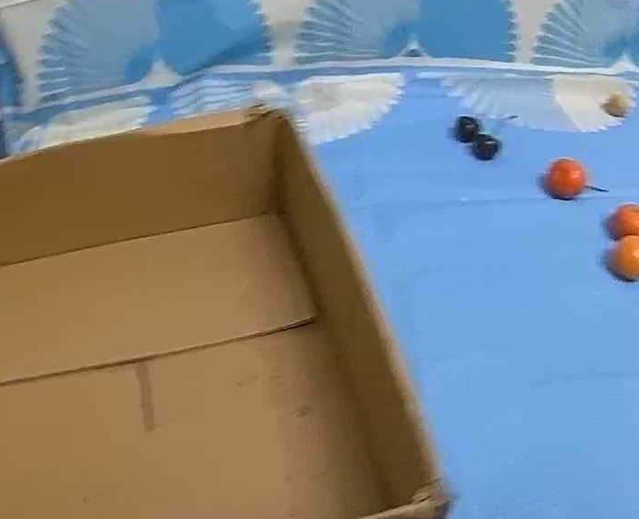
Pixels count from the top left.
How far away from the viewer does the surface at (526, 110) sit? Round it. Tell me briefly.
Somewhere near 74 centimeters.
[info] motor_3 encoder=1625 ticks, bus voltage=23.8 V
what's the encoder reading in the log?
1625 ticks
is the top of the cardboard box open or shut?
it's open
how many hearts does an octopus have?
an octopus has three hearts.
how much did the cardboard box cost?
i can't tell what it cost from a photo.
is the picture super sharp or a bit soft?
a bit soft and blurry
